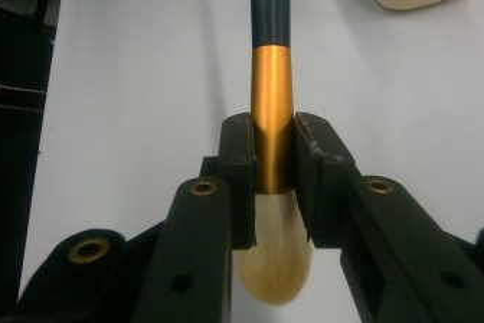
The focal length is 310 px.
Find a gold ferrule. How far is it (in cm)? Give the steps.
Pixel: (270, 82)
Edge pixels: (272, 45), (272, 192)
Size in pixels = 192 − 45 = 147 px
Actual size ≈ 4.2 cm
Depth = focal length × actual size / size in pixels = 310 × 4.2 / 147 = 8.9 cm
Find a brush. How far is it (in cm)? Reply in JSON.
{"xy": [272, 264], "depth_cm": 8.6}
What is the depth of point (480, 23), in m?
0.250
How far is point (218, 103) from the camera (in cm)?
23.5
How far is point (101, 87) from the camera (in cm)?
25.4
